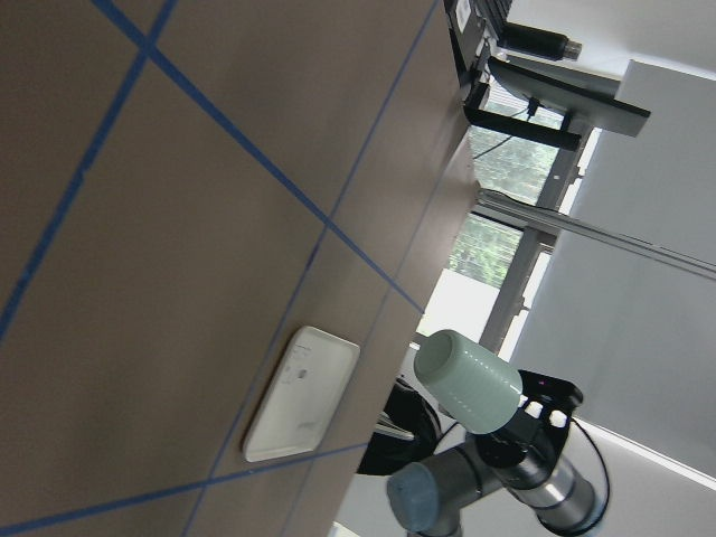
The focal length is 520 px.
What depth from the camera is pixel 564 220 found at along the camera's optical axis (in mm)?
2036

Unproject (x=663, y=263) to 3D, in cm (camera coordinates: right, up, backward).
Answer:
(116.2, 2.8, -197.0)

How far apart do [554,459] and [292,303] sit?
399 mm

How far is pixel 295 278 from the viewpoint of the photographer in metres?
0.745

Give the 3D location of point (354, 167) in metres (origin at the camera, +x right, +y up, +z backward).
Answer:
(-0.006, 0.152, -0.764)

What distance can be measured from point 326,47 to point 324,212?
223 millimetres

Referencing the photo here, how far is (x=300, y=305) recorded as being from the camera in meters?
0.781

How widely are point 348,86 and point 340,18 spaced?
0.087 m

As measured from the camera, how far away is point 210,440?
719mm

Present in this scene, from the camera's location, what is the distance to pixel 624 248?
2010 mm

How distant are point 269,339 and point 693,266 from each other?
1.844 meters

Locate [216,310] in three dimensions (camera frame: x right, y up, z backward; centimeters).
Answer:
(-16.8, -4.7, -61.7)

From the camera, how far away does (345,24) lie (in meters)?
0.629

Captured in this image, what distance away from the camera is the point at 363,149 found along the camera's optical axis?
2.521 ft

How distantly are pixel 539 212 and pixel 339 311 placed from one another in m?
1.418

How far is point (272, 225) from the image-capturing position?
649 mm

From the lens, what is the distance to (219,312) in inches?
24.66

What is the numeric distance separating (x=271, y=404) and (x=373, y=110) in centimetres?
46.9
